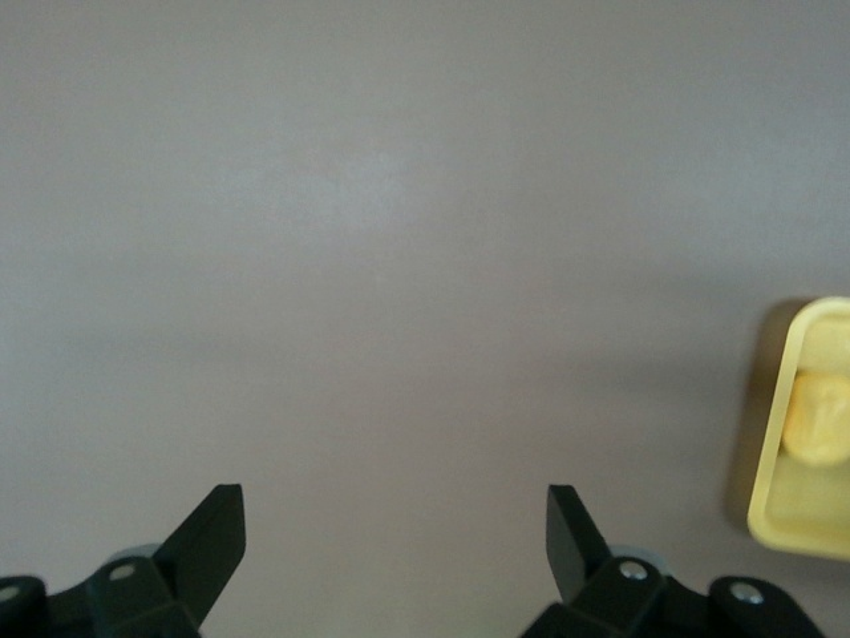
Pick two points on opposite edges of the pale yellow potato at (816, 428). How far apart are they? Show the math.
Physical size ≈ 9.0 cm
Edge pixels: (816, 372), (816, 465)
Size in the image = 465 - 372 = 93 px
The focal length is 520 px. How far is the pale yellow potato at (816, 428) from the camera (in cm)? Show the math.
Distance = focal length * physical size / size in the image = 520 * 9.0 / 93 = 50.3 cm
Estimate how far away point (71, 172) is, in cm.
61.5
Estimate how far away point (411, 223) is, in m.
0.554
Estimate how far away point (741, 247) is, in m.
0.501
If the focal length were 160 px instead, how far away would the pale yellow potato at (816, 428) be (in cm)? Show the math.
Distance = focal length * physical size / size in the image = 160 * 9.0 / 93 = 15.5 cm
